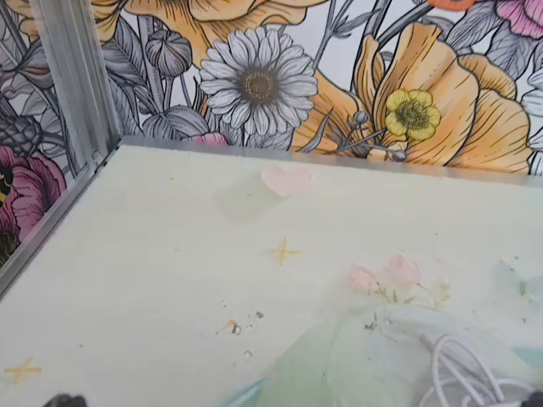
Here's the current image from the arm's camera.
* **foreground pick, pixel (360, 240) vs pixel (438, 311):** Pixel (438, 311).
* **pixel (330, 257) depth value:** 15 inches.
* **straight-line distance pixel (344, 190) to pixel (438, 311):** 6 inches.
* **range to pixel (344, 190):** 17 inches.
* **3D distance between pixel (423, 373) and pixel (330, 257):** 4 inches.
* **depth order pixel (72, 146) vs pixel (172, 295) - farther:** Pixel (72, 146).
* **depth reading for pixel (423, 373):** 12 inches.
